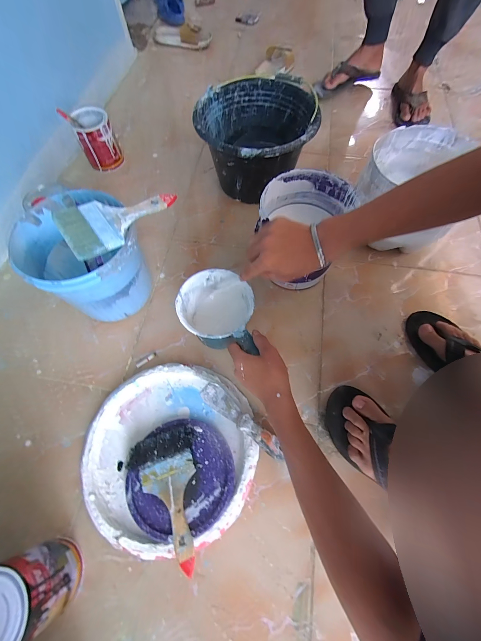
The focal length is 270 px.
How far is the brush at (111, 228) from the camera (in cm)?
46.0
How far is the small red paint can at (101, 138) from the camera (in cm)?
79.6
